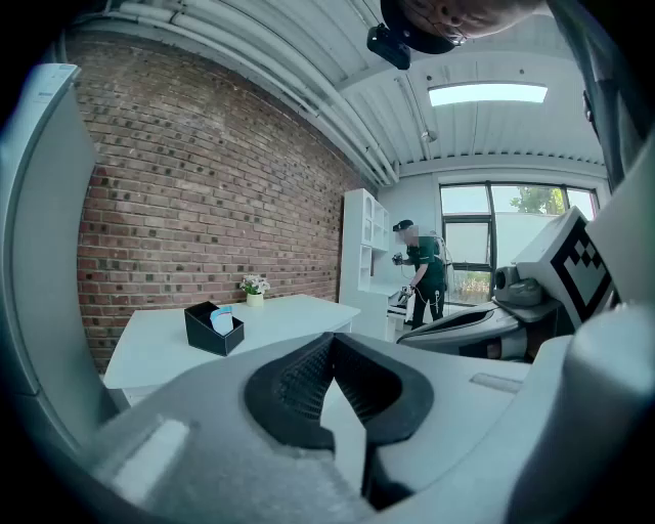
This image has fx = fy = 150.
[request] Can you tell if point (365,182) is more than 6 m away from the camera?
[reply] no
[request] Guess how far point (301,280) is from the lens. [meters]
[reply] 1.39 m
[request] Say whether point (387,321) is located less than 0.8 m from the camera that shot this.
[reply] no
[request] Tell me the distance from the viewpoint to point (366,140). [meters]
[reply] 1.69 m
[request] what depth is point (418,212) at
[meters]
[reply] 2.36 m
[request] How far from the camera would you say point (392,323) is? [meters]
[reply] 1.59 m
